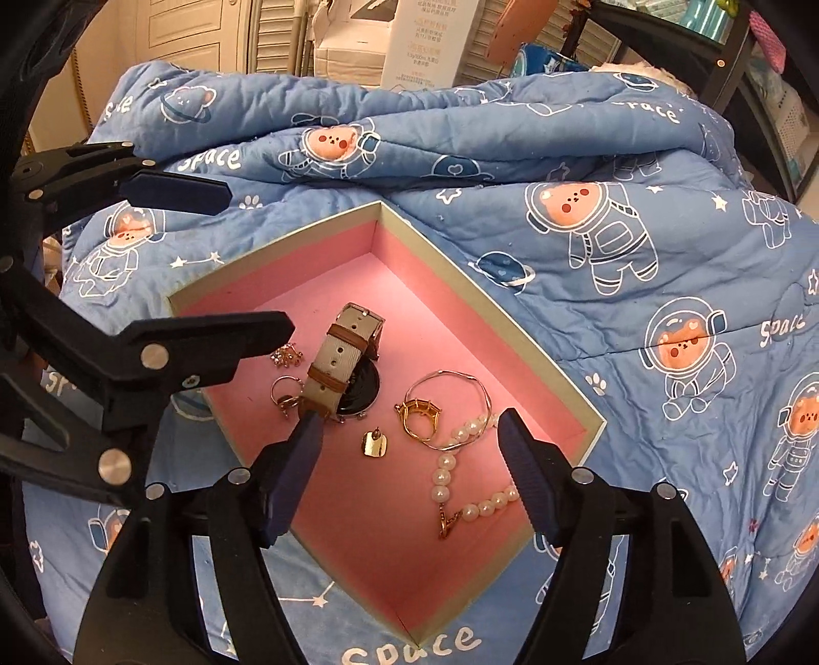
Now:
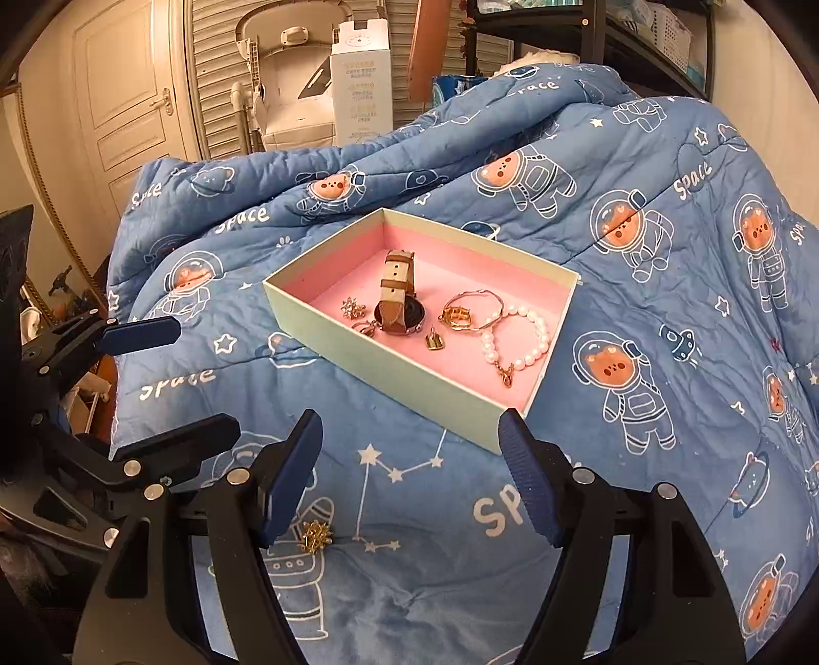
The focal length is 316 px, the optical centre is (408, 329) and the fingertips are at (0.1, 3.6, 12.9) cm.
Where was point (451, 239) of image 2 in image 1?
[456, 286]
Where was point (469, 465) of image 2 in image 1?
[353, 615]
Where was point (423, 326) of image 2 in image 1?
[369, 412]
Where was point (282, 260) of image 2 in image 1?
[231, 235]
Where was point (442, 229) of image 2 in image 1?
[449, 269]
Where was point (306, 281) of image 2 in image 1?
[234, 293]
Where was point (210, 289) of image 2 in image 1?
[140, 254]
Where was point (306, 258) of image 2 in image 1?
[241, 264]
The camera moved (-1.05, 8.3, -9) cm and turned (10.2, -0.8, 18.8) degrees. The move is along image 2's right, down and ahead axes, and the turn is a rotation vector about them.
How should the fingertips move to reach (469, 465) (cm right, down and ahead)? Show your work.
Same point in image 1: (353, 615)
Lens distortion: too large to triangulate
Depth by eye: about 17.0 cm
Right of the camera: about 3.5 cm
Down from the camera: about 8.0 cm
From the fingertips = (right, down, depth) - fingertips = (3.5, 8.0, 17.0) - (0.1, 3.6, 12.9) = (3.4, 4.4, 4.1) cm
Between the fingers? no
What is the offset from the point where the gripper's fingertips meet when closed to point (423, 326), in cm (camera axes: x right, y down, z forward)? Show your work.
Same point in image 1: (369, 412)
Lens distortion: small
Without the rotation = (369, 412) rotated by (-10.2, 0.8, -18.8) degrees = (411, 483)
Disparity in y = 483 - 326 = 157 px
Pixels from centre = 483 - 329 = 154 px
Depth = (focal length * move down - pixels from centre * move ahead) / disparity = (316 * 8.3 - 154 * (-9)) / 157 = (2622.8 - (-1386)) / 157 = 4008.8 / 157 = 25.5 cm
Right of the camera = (x - centre x) * depth / focal length = (423 - 408) * 25.5 / 316 = 1.2 cm
Down from the camera = (y - centre y) * depth / focal length = (326 - 329) * 25.5 / 316 = -0.2 cm
From the fingertips = (right, down, depth) - fingertips = (1.2, -0.2, 25.5) - (0.1, 3.6, 12.9) = (1.1, -3.8, 12.6) cm
Between the fingers? no
